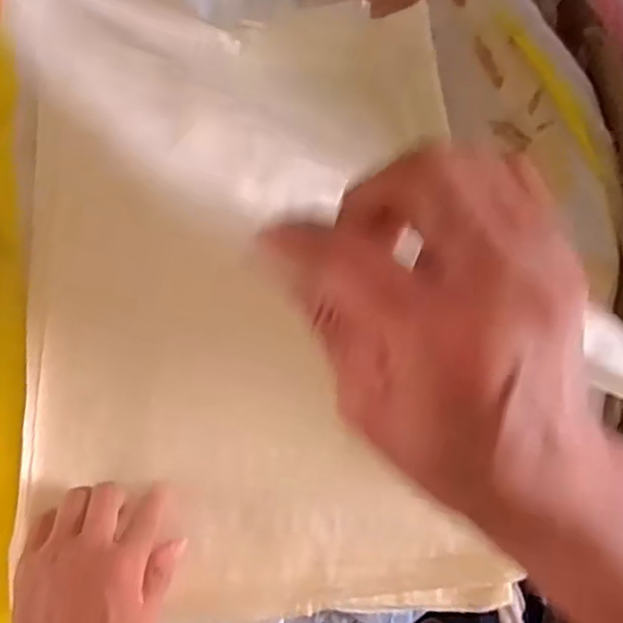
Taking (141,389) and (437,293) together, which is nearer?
(437,293)

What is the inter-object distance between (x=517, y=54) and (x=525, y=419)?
1.905ft

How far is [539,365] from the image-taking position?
0.587 ft

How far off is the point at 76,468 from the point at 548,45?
569 millimetres

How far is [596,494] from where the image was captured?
0.207 meters

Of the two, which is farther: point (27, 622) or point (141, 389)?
point (141, 389)

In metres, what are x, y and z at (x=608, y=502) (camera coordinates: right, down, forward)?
(0.086, 0.056, 0.209)

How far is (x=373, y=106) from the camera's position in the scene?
1.963 ft

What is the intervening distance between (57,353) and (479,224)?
1.213 ft

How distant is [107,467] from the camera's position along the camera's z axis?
44.6cm

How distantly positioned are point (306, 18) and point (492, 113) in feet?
0.639

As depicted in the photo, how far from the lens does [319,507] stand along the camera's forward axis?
0.452 meters

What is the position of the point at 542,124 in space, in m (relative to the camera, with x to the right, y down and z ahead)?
(0.202, -0.166, 0.639)

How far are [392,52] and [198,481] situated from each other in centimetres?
41.7

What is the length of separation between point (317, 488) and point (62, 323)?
21.6cm

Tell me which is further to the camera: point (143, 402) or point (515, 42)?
point (515, 42)

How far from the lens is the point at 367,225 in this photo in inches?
7.75

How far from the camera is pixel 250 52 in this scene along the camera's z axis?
604 millimetres

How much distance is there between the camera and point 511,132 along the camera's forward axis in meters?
0.643

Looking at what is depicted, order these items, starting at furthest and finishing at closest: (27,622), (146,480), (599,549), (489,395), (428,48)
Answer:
(428,48), (146,480), (27,622), (599,549), (489,395)

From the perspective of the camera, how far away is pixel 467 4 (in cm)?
70.8

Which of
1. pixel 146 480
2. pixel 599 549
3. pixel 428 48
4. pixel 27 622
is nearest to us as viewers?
pixel 599 549

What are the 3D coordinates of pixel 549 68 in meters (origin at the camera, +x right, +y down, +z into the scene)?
(0.214, -0.223, 0.663)
